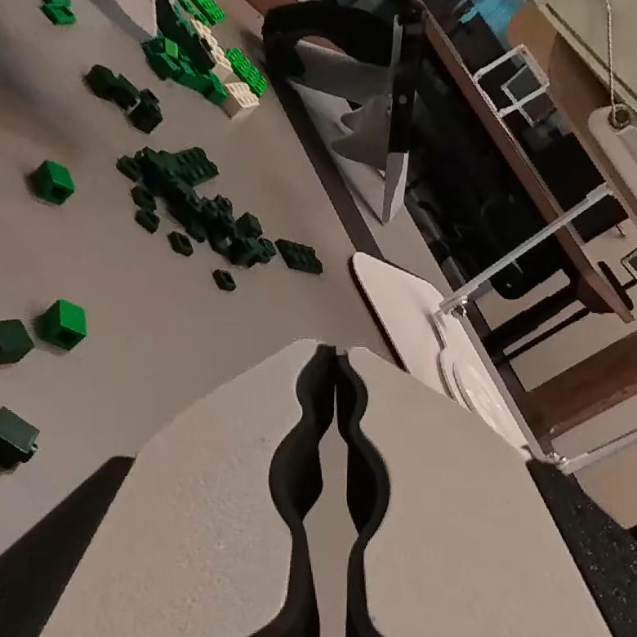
1. Depth order question: does the spot at pixel (290, 339) come after the spot at pixel (412, 24) going away from the camera?
(a) No
(b) Yes
a
2. Not the pixel distance, the real one: how far is the spot at pixel (170, 15) from the spot at pixel (6, 594)?
(a) 31 centimetres
(b) 44 centimetres
(c) 21 centimetres
c
3. How far are the spot at pixel (69, 159) and the spot at pixel (290, 339) from each other?
(a) 11 centimetres
(b) 21 centimetres
(c) 3 centimetres
(d) 6 centimetres
a
4. Checking: how far is the spot at pixel (69, 159) from my camera right now?
(a) 24 centimetres
(b) 56 centimetres
(c) 37 centimetres
a
